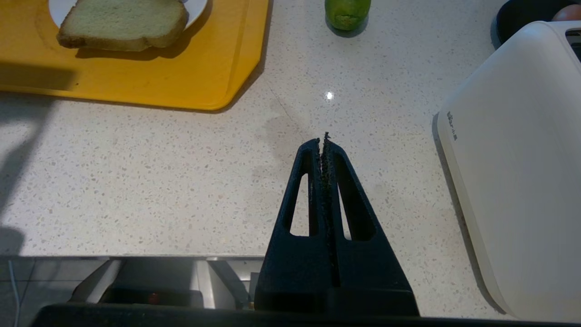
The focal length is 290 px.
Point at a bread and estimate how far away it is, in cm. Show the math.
Location: (122, 22)
Endpoints: (60, 25), (185, 25)
Span in pixels = 185 - 60 = 125 px
True span ~ 14.2 cm
Depth = focal length * true span / span in pixels = 290 * 14.2 / 125 = 32.9 cm
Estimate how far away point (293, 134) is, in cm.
34.7
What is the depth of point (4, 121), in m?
0.326
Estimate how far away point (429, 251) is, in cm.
30.7
